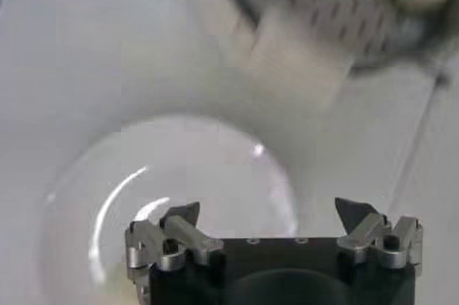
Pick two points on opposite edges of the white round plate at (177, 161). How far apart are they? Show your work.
True size ≈ 28.9 cm
Edges: (39, 263), (266, 153)
Size in pixels = √((266 − 39)² + (263 − 153)²) = 252 px
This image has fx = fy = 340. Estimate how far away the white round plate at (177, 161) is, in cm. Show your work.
Depth = focal length × true size ÷ size in pixels = 340 × 28.9 ÷ 252 = 39.0 cm
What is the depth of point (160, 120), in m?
0.396
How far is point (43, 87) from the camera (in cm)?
37.2
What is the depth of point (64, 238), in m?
0.375
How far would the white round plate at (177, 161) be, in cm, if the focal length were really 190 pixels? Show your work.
Depth = focal length × true size ÷ size in pixels = 190 × 28.9 ÷ 252 = 21.8 cm
